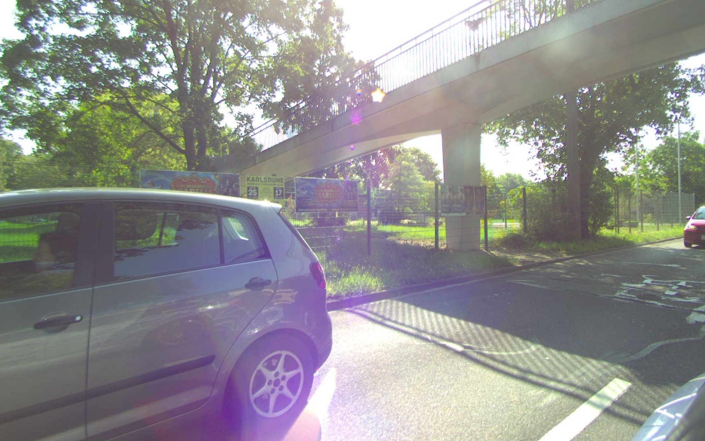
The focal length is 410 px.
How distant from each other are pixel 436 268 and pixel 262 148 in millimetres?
13066

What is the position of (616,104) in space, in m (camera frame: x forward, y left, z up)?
(15.77, -10.06, 4.25)

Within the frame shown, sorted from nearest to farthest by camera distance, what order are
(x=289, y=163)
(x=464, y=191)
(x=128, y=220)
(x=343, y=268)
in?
(x=128, y=220) → (x=343, y=268) → (x=464, y=191) → (x=289, y=163)

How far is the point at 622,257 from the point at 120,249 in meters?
12.5

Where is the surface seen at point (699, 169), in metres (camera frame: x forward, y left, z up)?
(37.77, -31.41, 4.48)

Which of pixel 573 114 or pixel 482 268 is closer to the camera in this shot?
pixel 482 268

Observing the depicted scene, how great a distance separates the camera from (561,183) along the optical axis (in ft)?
53.4

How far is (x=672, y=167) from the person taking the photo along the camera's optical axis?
38296 mm

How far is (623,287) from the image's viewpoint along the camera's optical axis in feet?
24.2

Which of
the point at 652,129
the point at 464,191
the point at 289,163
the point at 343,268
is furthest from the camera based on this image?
the point at 289,163

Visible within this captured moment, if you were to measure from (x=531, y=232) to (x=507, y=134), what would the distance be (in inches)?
331

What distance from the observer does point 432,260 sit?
29.8ft

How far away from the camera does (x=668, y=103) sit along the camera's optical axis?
13.9 meters

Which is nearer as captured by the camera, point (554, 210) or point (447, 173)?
point (447, 173)

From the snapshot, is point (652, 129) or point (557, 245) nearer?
point (557, 245)

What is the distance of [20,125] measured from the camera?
12.7 metres

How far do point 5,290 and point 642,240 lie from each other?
18.3m

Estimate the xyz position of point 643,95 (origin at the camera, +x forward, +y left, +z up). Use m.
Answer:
(14.47, -10.19, 4.22)

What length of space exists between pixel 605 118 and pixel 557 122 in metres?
1.64

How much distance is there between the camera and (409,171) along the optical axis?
44234 millimetres

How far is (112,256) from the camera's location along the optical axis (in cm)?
244

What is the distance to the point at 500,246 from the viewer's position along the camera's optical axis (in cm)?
1329

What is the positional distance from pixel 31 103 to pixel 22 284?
1562 centimetres
